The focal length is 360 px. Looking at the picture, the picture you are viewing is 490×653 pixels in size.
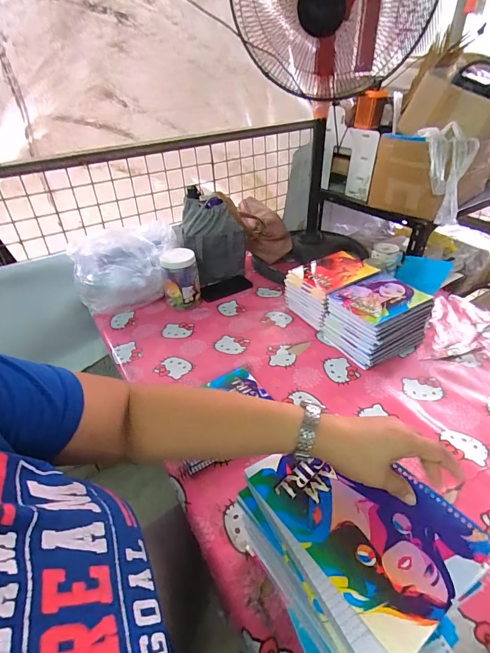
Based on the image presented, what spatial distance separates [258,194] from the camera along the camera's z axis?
1334 millimetres

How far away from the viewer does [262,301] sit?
3.456ft

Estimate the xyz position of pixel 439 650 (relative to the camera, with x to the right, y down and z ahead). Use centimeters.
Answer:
(20.9, 34.8, 38.4)

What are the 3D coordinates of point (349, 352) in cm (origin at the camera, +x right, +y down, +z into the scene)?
(24.6, 6.2, 84.0)

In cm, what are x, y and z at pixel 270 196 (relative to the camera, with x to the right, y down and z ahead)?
(9.7, -49.9, 136.9)

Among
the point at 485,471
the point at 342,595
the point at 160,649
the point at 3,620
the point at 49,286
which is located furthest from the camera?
the point at 49,286

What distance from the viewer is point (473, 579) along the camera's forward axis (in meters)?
0.316

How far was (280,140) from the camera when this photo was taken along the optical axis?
49.93 inches

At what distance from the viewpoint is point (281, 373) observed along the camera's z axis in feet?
2.668

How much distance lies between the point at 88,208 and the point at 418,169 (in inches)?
36.86

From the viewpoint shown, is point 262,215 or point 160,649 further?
point 262,215

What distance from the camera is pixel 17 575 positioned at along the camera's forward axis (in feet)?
0.668

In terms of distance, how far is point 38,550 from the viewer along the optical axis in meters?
0.223

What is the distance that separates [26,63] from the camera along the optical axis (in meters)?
1.038

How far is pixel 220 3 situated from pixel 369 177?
741 mm

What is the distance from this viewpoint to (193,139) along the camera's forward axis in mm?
1064

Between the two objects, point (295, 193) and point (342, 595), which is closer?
point (342, 595)

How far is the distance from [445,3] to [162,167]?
1.758m

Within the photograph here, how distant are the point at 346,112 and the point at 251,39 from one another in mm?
451

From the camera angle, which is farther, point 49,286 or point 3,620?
point 49,286

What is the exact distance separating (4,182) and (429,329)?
112.5 centimetres

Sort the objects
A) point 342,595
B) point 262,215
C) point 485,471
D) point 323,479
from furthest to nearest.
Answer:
1. point 262,215
2. point 485,471
3. point 323,479
4. point 342,595

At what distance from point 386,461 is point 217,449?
169 mm
